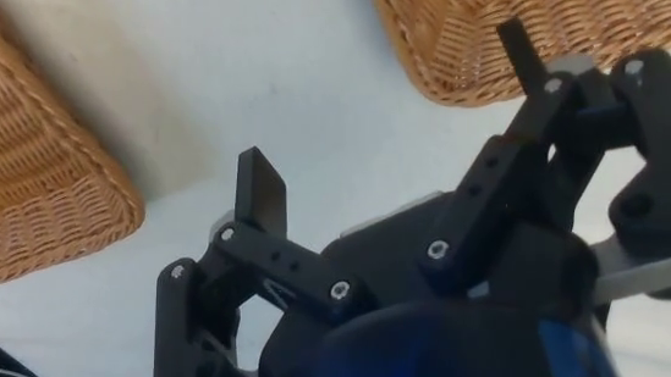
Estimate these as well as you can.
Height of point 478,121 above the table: 0.0cm
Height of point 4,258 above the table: 5.4cm
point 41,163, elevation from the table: 1.8cm
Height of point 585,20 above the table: 3.5cm
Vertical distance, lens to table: 40.9cm
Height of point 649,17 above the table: 4.5cm
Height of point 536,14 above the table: 2.2cm
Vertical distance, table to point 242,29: 0.0cm
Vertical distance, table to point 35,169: 1.8cm
